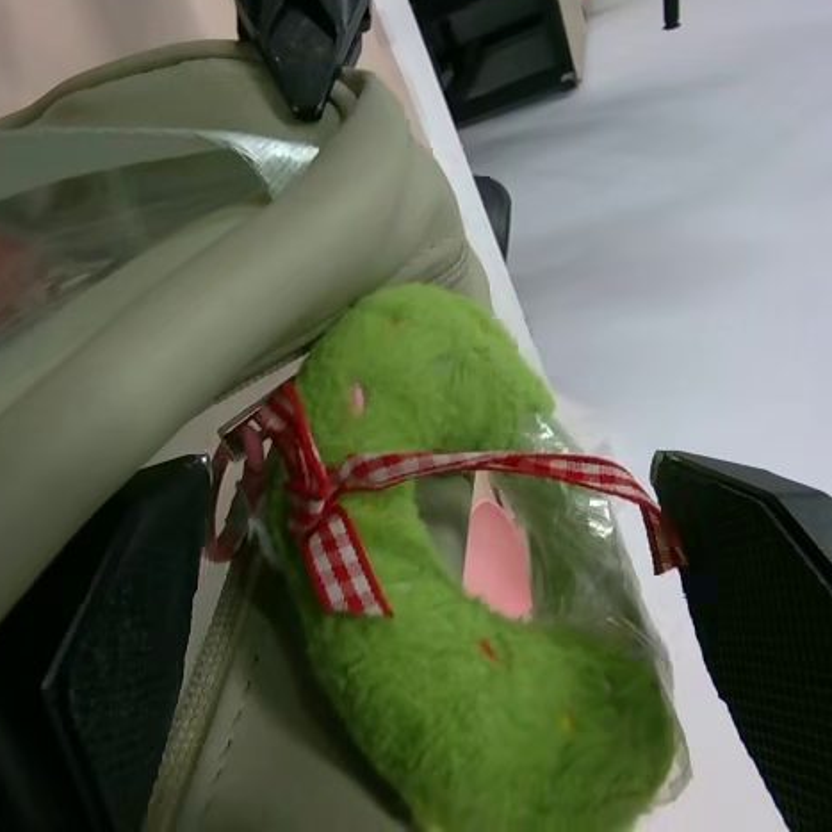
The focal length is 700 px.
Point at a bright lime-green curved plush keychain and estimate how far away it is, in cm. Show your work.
Position in the image: (473, 635)
Edge pixels: (326, 694), (621, 466)
Apparent size = √((621 - 326)² + (694 - 466)²) = 373 px
Actual size ≈ 4.8 cm
Depth = focal length · actual size / apparent size = 700 · 4.8 / 373 = 9.0 cm
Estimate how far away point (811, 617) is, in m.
0.065
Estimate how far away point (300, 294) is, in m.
0.090
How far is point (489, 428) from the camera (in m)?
0.105
